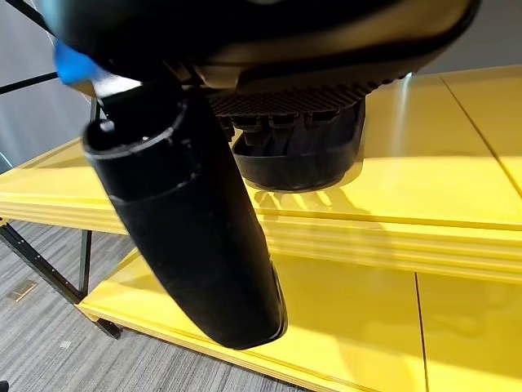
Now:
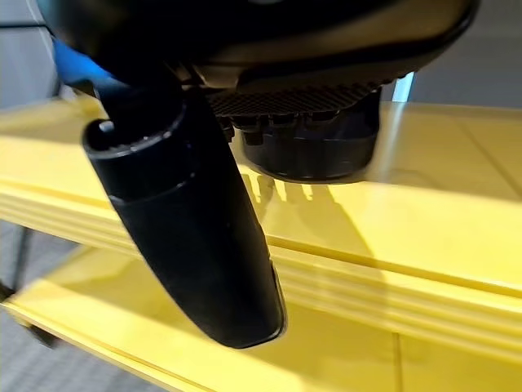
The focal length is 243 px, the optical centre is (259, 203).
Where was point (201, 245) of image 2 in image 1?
on the gripper
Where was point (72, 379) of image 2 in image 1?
[138, 362]
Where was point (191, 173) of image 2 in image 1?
on the gripper
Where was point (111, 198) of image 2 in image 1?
on the gripper
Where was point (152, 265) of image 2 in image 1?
on the gripper
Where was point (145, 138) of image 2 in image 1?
on the gripper
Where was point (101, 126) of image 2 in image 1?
on the gripper
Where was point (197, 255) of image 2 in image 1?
on the gripper
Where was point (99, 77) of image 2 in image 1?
on the gripper
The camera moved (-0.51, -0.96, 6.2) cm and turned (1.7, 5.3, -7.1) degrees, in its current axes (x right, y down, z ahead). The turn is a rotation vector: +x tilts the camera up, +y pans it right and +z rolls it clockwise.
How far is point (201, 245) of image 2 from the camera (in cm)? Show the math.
In image 1: it moves with the camera, so can't triangulate
Depth by eye ≈ 6.9 cm
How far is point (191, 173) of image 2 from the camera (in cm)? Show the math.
In image 1: it moves with the camera, so can't triangulate
Depth by eye ≈ 6.0 cm
